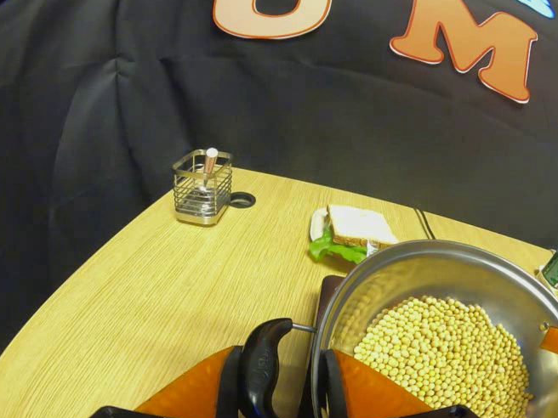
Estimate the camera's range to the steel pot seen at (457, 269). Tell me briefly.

It's 8.7 in away.

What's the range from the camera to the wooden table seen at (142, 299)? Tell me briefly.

10.2 in, roughly.

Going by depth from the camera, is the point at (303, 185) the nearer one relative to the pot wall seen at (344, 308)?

No.

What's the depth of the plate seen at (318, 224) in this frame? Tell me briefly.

About 17.1 in from the camera.

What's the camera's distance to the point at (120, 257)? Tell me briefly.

Looks like 12.1 in.

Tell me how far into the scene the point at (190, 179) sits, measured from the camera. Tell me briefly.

Depth: 14.7 in.

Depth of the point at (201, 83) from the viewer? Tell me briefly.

Estimated at 23.5 in.

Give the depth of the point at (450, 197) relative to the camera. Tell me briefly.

Roughly 23.0 in from the viewpoint.

